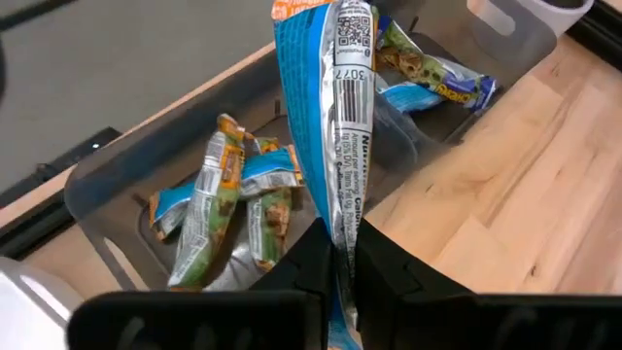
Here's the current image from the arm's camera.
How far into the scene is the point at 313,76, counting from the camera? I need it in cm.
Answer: ~9.3 cm
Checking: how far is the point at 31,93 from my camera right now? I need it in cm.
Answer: ~119.9 cm
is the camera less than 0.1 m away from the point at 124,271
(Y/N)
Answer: N
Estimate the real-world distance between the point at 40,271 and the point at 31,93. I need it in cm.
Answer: ~140.7 cm
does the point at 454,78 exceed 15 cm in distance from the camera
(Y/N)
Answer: Y
